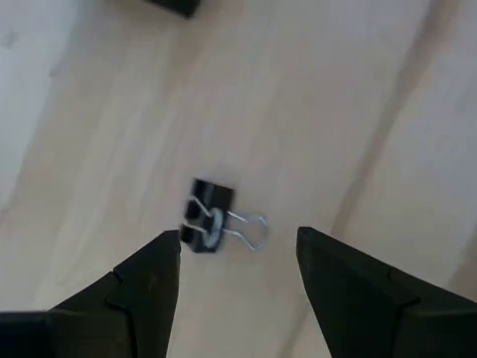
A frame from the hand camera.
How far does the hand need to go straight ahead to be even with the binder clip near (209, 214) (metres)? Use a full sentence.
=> In the pointing direction, the distance still to close between the jaws and the binder clip near (209, 214) is 0.04 metres.
